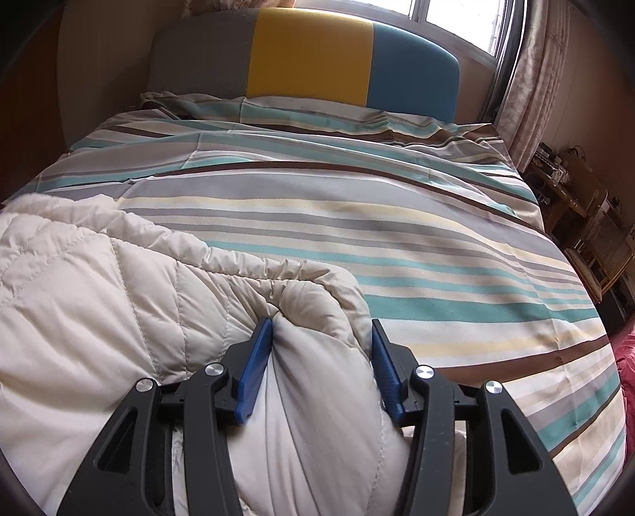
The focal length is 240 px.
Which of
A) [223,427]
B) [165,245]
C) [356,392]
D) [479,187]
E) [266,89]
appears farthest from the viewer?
[266,89]

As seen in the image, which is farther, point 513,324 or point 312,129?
point 312,129

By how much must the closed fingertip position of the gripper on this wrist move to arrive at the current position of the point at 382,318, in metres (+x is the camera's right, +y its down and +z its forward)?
(0.040, -0.004, 0.016)

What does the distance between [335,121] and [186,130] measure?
1.387 ft

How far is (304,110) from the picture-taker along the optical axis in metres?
0.614

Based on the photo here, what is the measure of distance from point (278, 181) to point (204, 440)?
8.46 inches

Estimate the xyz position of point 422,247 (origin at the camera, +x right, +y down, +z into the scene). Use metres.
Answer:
(0.087, -0.016, 0.188)

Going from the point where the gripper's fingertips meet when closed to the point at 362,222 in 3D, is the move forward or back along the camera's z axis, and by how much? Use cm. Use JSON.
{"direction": "forward", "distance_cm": 6.6}

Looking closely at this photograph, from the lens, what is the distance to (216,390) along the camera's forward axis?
0.069 metres

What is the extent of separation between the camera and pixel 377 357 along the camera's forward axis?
0.098 m

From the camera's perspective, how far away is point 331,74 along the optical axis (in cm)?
58.3

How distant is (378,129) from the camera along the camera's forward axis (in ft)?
2.059

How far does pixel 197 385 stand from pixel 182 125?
62.4cm

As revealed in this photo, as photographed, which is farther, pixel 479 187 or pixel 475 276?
pixel 479 187

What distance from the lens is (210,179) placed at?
0.218 m

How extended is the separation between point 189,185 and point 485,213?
34.9 centimetres

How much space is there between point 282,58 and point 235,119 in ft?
0.844

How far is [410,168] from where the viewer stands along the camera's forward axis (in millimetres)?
411

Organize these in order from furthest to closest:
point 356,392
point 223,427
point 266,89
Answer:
point 266,89 → point 356,392 → point 223,427

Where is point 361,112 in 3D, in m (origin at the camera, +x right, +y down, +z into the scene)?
(0.140, -0.489, 0.652)

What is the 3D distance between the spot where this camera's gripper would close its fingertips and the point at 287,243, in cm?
7.3

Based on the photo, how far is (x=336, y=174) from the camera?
236 millimetres

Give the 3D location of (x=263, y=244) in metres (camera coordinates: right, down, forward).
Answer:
(-0.038, -0.016, 0.171)

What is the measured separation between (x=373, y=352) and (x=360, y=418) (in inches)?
1.30

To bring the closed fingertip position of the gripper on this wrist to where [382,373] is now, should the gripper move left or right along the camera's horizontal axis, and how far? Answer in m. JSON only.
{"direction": "right", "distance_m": 0.025}

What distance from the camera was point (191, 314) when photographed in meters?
0.109

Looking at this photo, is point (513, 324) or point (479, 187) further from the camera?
point (479, 187)
